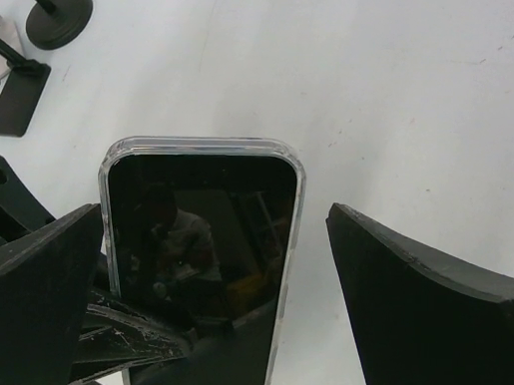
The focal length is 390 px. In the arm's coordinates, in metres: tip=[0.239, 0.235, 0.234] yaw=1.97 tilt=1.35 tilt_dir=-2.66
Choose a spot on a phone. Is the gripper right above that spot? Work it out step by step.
Phone: at (214, 268)
Where the gripper would land: (227, 224)
Gap right in the image ≈ -0.013 m
Gap up in the image ≈ -0.014 m
Image right, in the arm's axes = (cos(yaw), sin(yaw)) = (cos(1.97), sin(1.97)) = (-0.389, 0.921)
Image up, in the arm's axes = (-sin(yaw), cos(yaw)) = (-0.921, -0.389)
Move = gap right × image right + gap up × image up = -0.013 × (-0.389, 0.921) + (-0.014) × (-0.921, -0.389) = (0.018, -0.007) m
New position = tip + move = (0.239, 0.235) + (0.018, -0.007) = (0.257, 0.228) m
Length of the move = √(0.018² + (-0.007)²) = 0.019 m
Lined up (within 0.02 m)? 0.019 < 0.02, so yes
